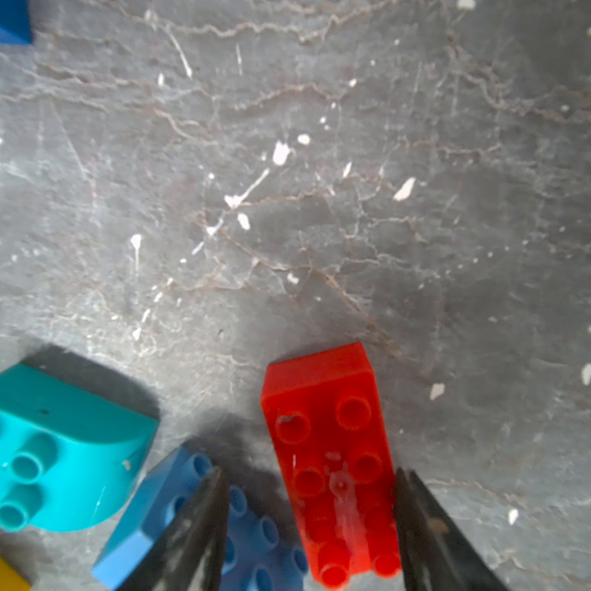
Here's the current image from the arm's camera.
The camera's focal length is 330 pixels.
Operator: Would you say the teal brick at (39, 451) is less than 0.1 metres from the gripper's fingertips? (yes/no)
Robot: yes
